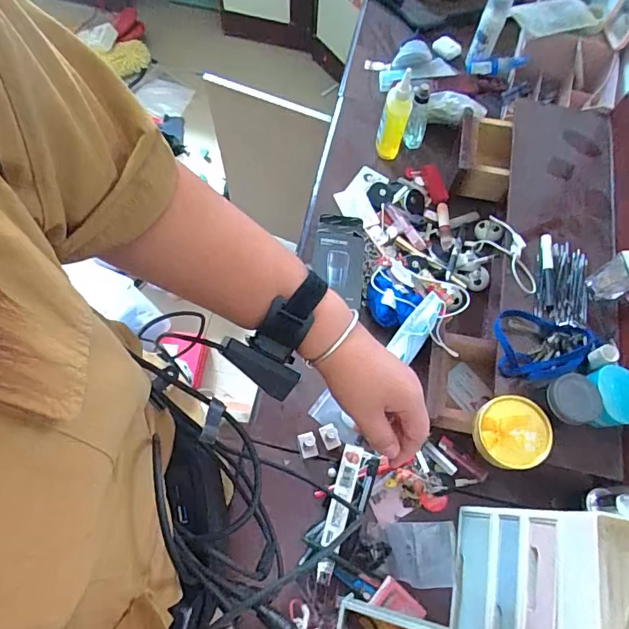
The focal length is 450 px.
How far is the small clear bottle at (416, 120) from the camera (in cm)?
80.5
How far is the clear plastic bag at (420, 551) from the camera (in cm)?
57.1
